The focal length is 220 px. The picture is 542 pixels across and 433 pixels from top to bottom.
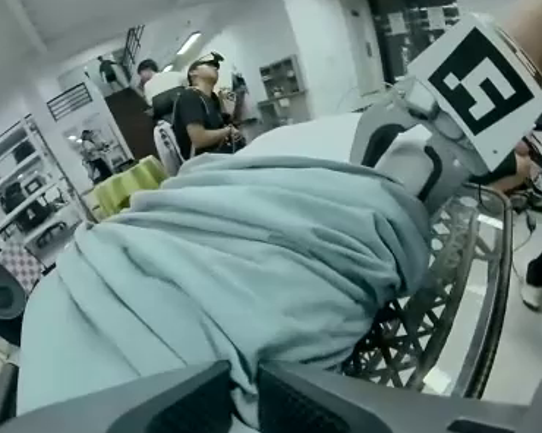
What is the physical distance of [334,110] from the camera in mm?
3925

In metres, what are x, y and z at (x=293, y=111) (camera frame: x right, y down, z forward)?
(0.401, -1.793, 3.697)

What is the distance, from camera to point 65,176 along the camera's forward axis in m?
2.431

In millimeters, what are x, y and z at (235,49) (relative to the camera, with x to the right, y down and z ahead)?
(-637, -3413, 3991)

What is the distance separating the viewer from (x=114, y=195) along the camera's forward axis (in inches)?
60.21

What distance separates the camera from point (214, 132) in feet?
4.060

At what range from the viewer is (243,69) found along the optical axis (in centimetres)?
416.0

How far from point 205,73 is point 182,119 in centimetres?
32.6

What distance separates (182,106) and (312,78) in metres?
3.048

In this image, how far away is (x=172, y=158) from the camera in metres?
1.291

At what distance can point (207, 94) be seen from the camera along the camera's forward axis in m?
1.252

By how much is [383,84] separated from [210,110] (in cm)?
512.4

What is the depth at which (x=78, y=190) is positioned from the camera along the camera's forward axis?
8.420 ft

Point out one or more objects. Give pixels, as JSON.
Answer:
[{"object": "pillowcase", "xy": [236, 275]}]
